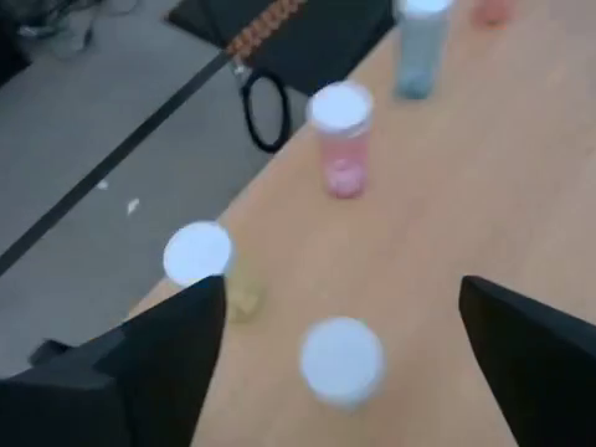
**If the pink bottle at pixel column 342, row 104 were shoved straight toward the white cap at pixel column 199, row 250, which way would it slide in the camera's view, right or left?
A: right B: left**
B

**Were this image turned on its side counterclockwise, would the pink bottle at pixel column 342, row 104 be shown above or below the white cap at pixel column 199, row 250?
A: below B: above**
B

